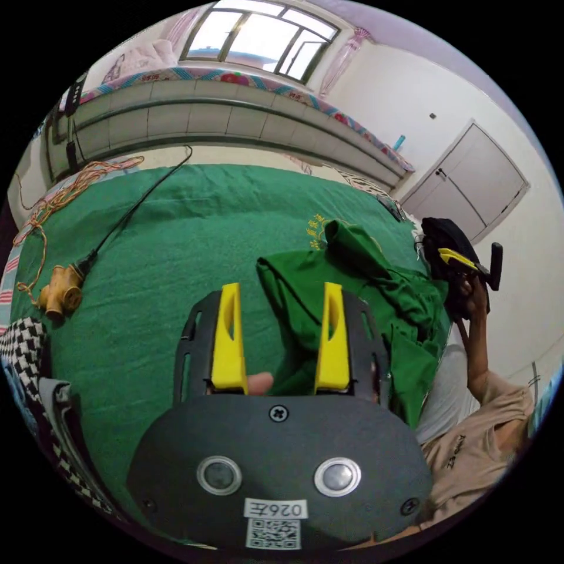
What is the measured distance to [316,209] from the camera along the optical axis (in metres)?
0.49

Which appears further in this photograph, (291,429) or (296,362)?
(296,362)

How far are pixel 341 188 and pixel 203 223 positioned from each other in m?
0.64

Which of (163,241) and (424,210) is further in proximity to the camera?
(424,210)

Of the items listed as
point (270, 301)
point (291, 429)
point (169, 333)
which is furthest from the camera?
point (270, 301)

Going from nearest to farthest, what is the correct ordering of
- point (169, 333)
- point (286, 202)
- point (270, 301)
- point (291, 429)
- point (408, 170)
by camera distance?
1. point (291, 429)
2. point (169, 333)
3. point (270, 301)
4. point (286, 202)
5. point (408, 170)

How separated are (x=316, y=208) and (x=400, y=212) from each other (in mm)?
910

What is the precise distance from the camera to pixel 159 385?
16.4 centimetres

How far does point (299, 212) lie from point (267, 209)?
99 mm

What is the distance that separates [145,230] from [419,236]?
1.26m

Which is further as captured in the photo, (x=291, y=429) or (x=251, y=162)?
(x=251, y=162)

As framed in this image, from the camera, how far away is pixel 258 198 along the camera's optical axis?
15.95 inches

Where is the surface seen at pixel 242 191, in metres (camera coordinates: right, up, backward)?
(-0.116, 0.260, -0.393)

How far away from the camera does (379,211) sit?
0.75m

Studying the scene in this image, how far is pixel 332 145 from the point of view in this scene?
1.19 metres

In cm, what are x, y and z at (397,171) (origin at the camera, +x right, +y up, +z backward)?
(178.4, 183.9, -186.5)

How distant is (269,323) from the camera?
0.27 meters

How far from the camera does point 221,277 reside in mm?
274

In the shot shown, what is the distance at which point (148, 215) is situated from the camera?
269 mm

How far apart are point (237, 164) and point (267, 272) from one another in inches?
19.33

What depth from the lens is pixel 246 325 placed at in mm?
250

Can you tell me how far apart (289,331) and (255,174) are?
480mm

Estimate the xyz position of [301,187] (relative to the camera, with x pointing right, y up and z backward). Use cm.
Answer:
(5.5, 35.2, -51.5)
